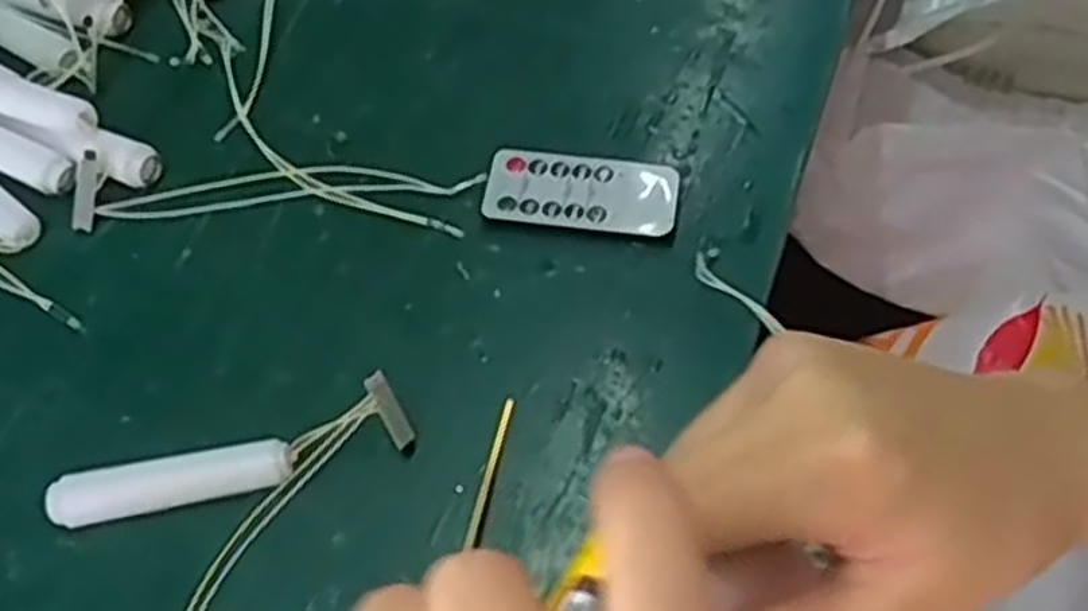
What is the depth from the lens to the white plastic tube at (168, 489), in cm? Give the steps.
Edges: (44, 507), (291, 456)
Real span across the line of sight ≈ 9.6 cm
Span in pixels = √((291 - 44)² + (507 - 456)²) = 252 px
Focal length ≈ 1030 px
Distance = focal length × real span / span in pixels = 1030 × 9.6 / 252 = 39.2 cm
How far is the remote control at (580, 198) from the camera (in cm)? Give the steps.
Edges: (486, 183), (677, 204)
Real span across the line of sight ≈ 8.4 cm
Span in pixels = √((677 - 486)² + (204 - 183)²) = 192 px
Distance = focal length × real span / span in pixels = 1030 × 8.4 / 192 = 45.1 cm
